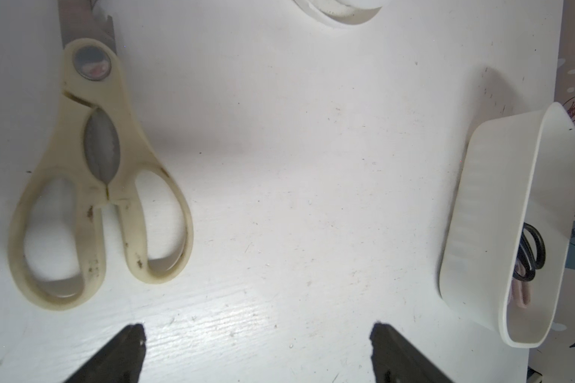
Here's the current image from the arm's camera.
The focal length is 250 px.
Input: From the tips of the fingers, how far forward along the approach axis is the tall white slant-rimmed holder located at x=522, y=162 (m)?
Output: about 0.173 m
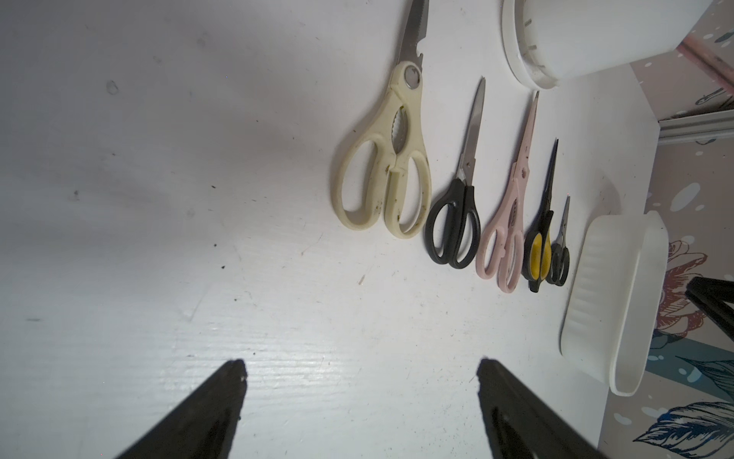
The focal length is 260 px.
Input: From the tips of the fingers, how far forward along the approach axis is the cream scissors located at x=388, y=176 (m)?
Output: about 0.130 m
